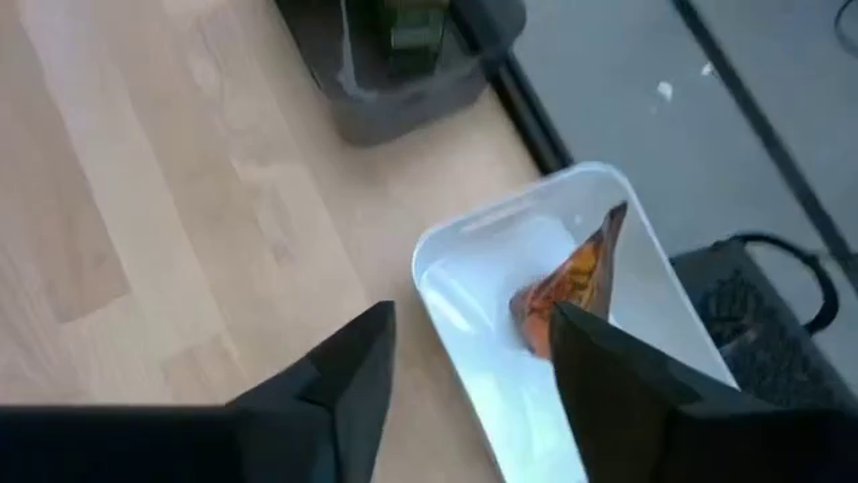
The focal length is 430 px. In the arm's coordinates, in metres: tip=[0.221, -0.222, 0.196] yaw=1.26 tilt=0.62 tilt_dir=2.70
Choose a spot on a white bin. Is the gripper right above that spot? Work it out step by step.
White bin: pixel (484, 254)
Spot straight below the gripper: (418, 343)
Offset right in the image ≈ 0.047 m
Offset up in the image ≈ 0.063 m
Image right, in the arm's axes = (cos(yaw), sin(yaw)) = (cos(1.26), sin(1.26)) = (0.306, 0.952)
Image up, in the arm's axes = (-sin(yaw), cos(yaw)) = (-0.952, 0.306)
Move = offset right × image right + offset up × image up = 0.047 × (0.306, 0.952) + 0.063 × (-0.952, 0.306) = (-0.046, 0.064) m
New position = tip + move = (0.221, -0.222) + (-0.046, 0.064) = (0.175, -0.158) m
Distance to move = √((-0.046)² + 0.064²) = 0.079 m
Lined up (within 0.02 m)? 0.079 ≥ 0.02, so no
